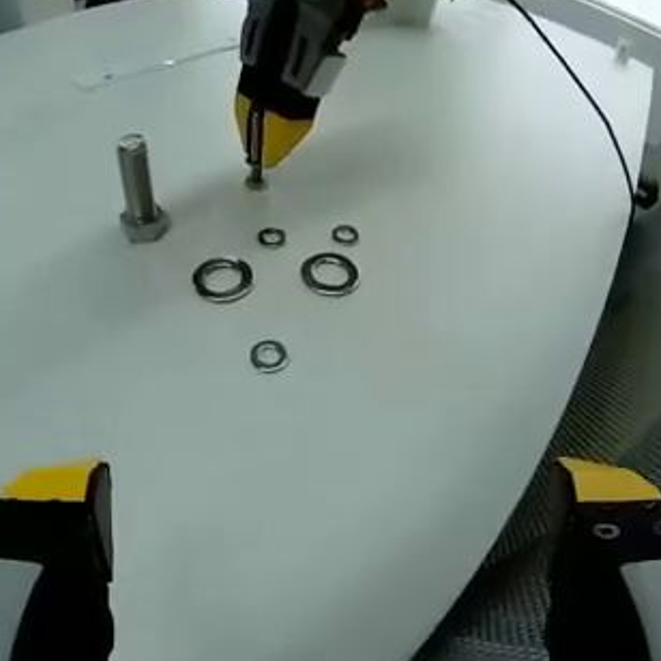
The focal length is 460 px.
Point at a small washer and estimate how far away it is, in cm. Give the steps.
Location: (222, 262)
Opposite edges: (194, 278), (252, 278)
Span in the image = 252 - 194 = 58 px
True span ≈ 3.4 cm
Distance from the camera = focal length * true span / span in the image = 460 * 3.4 / 58 = 27.0 cm
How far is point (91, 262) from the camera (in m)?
0.257
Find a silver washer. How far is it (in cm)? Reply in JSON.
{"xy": [271, 353], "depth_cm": 22.5}
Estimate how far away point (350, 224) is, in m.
0.310
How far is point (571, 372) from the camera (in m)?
0.231
